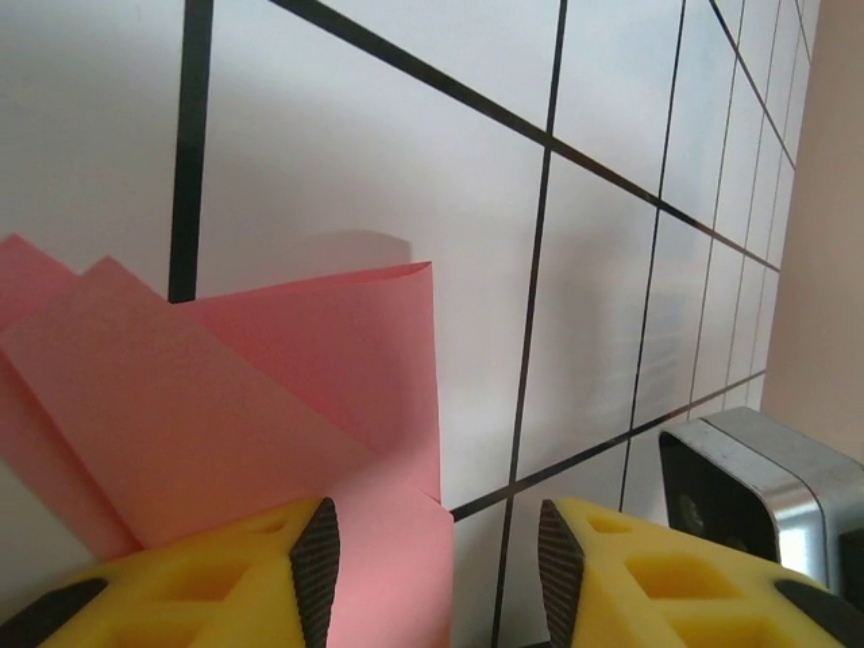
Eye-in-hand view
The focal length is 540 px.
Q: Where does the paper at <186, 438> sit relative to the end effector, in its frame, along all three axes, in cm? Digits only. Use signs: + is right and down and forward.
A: -3.7, -2.3, -0.7
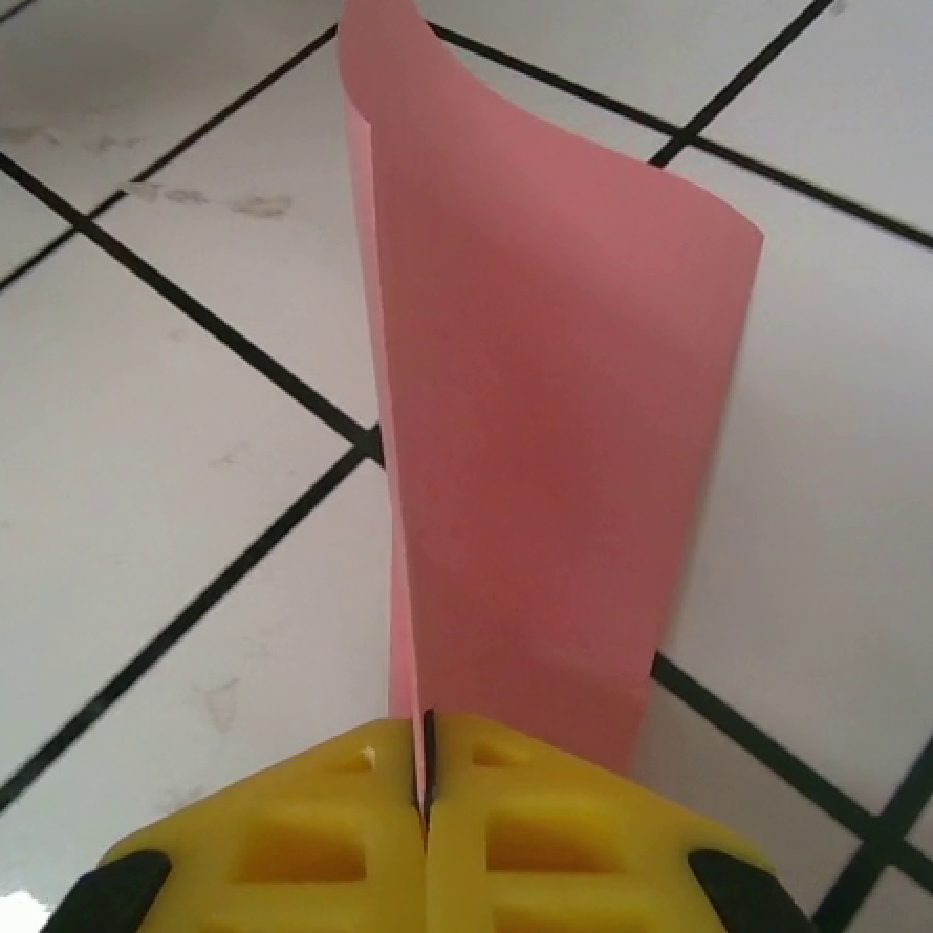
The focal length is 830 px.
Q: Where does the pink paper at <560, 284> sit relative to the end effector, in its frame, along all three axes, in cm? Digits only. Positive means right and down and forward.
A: +2.5, -3.4, +8.2
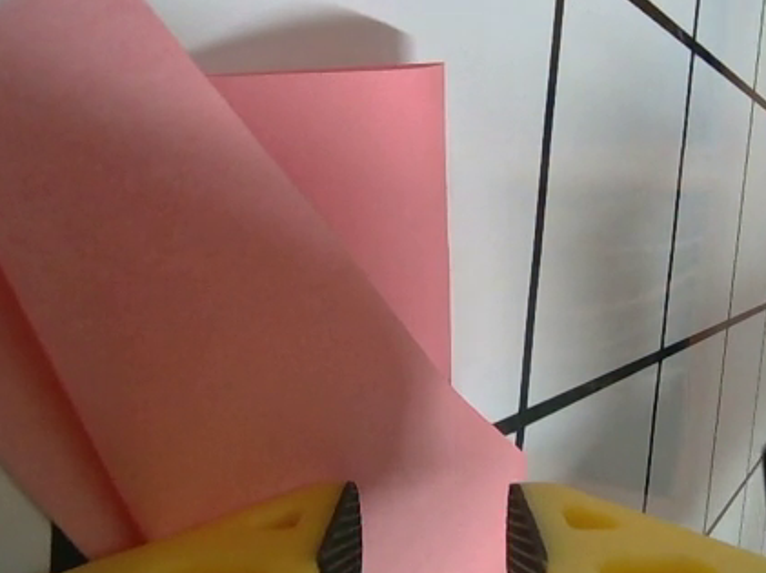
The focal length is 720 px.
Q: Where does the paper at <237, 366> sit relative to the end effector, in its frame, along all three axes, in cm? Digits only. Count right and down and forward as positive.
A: -2.1, -2.7, -0.5
